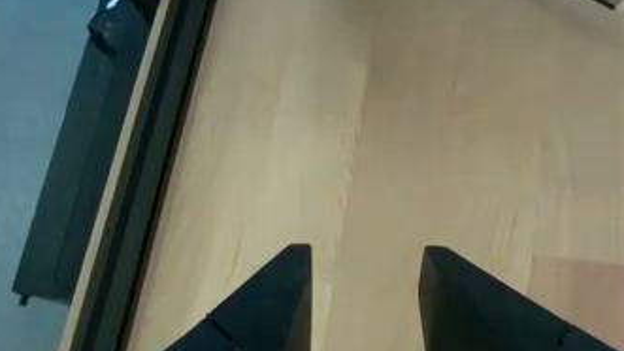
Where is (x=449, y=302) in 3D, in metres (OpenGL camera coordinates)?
(0.020, -0.018, -0.087)

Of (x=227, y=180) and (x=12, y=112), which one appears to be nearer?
(x=227, y=180)

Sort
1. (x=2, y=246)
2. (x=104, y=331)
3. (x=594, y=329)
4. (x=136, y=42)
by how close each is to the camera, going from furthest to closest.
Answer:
(x=2, y=246), (x=136, y=42), (x=104, y=331), (x=594, y=329)

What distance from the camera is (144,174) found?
0.328 meters

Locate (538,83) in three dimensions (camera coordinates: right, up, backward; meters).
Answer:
(0.120, 0.049, -0.323)

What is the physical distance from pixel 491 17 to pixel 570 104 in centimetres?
6.6

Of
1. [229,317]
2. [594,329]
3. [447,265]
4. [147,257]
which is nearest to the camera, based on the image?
[229,317]

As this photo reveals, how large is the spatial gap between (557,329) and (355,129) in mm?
262

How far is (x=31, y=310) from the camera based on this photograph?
124.2 centimetres

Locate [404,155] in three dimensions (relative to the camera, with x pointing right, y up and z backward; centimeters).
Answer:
(4.9, 1.0, -32.2)

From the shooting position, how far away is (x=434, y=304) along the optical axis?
94mm

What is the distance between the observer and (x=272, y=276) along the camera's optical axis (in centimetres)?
8.9

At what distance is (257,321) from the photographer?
74 millimetres

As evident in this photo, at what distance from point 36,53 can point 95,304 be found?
4.329 ft

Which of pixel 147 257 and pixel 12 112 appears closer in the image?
pixel 147 257

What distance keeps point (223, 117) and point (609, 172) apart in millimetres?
205

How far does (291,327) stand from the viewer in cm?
7.5

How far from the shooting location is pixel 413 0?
0.352m

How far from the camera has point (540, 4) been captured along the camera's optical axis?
0.339m

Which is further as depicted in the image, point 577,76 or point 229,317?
point 577,76

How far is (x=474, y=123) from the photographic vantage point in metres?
0.322

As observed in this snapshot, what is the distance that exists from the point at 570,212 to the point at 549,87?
6.8cm
